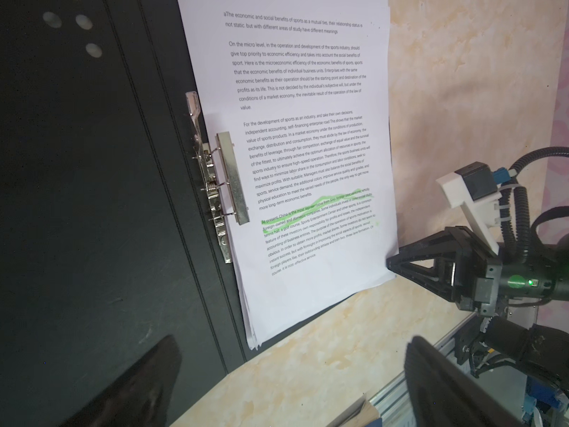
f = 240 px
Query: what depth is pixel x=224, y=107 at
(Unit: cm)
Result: Close to 19.9 cm.
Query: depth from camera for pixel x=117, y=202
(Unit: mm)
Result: 177 mm or so.
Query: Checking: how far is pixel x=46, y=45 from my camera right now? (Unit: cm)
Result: Somewhere near 14.9 cm.
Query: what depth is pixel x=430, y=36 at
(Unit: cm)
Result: It's 29.7 cm away.
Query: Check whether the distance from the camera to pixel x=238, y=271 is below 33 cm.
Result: yes
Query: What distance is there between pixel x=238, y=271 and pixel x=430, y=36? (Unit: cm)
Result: Straight line: 35.4 cm.
